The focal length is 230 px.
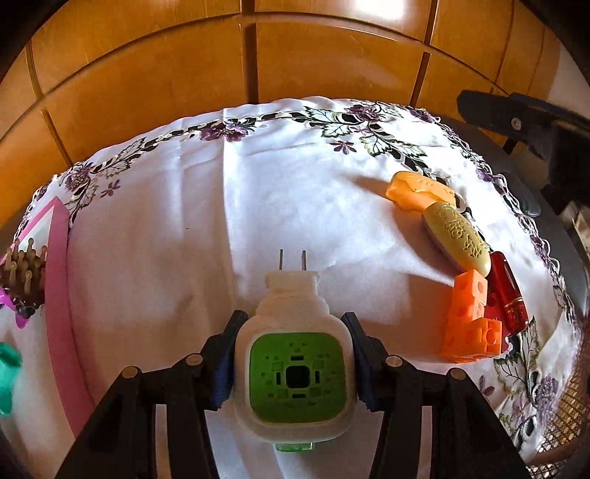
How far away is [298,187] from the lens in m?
0.185

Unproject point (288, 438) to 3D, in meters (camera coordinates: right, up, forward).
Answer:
(-0.002, -0.068, 0.066)

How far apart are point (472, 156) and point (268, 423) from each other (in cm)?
43.6

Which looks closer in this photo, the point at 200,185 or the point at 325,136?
the point at 200,185

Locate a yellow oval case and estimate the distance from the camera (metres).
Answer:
(457, 234), 0.137 metres

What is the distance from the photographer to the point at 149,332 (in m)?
0.111

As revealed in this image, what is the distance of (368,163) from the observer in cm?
21.5

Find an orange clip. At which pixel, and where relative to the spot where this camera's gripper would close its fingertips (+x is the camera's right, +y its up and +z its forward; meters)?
(416, 191), offset (0.103, 0.090, 0.032)

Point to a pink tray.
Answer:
[61, 294]

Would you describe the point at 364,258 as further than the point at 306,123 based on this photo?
No

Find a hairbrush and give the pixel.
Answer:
[23, 280]

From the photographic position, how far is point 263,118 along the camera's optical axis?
0.258m

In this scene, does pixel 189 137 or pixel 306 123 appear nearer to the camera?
pixel 189 137

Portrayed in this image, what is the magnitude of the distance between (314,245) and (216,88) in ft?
1.109

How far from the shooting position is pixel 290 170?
0.648 ft

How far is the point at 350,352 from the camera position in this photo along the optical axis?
8.3 centimetres

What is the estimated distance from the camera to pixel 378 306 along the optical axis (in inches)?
5.22

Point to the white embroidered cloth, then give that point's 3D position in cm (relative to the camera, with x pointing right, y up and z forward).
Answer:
[184, 228], at (-8.1, 2.1, 15.4)

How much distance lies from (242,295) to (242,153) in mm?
151

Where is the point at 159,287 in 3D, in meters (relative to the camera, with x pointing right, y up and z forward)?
(-0.087, -0.019, 0.128)

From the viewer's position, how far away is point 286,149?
0.711ft

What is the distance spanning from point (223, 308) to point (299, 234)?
7.2 centimetres
